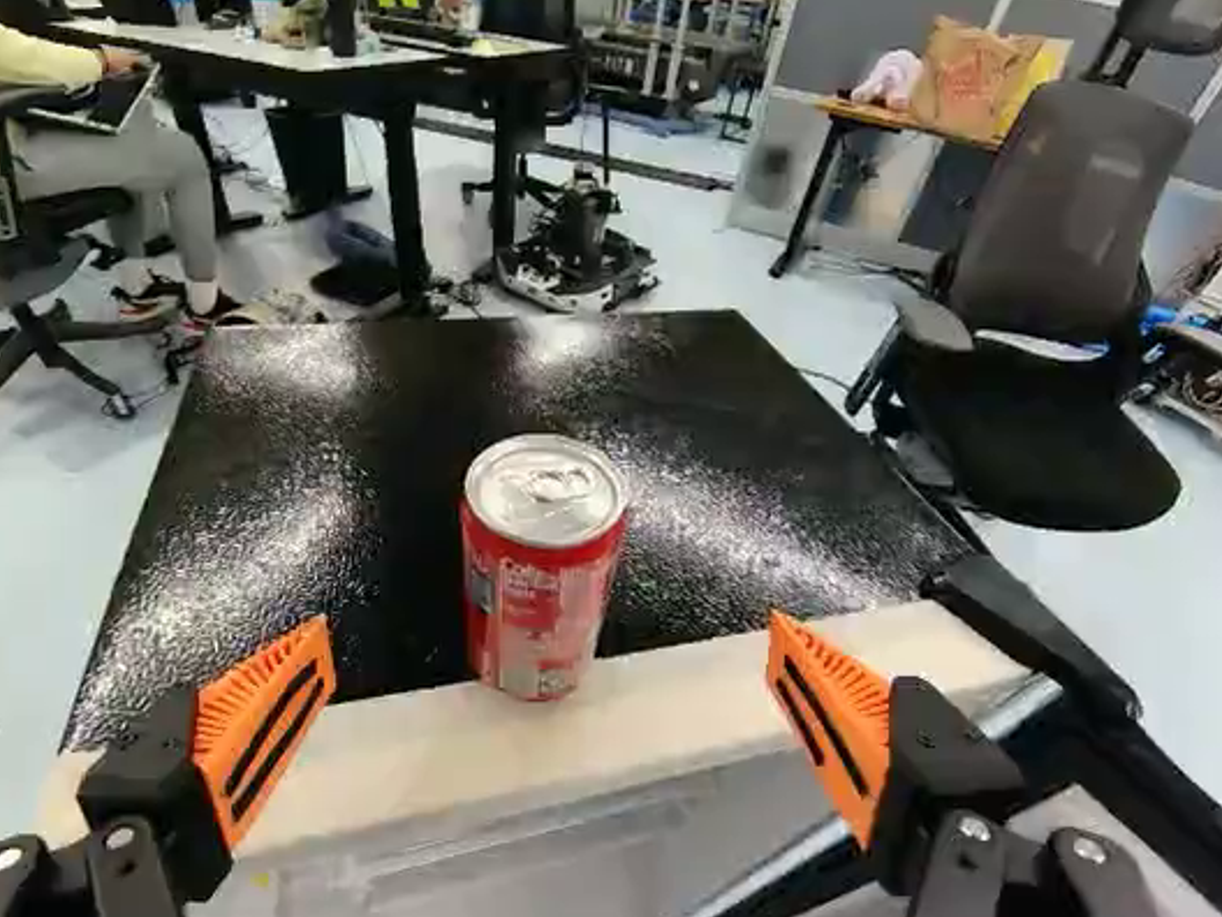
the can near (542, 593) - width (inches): 2.1
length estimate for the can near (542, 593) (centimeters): 10.9
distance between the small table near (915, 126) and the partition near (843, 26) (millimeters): 681
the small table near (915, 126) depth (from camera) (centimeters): 218.1
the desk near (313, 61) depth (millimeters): 1392
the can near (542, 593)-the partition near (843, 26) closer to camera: can
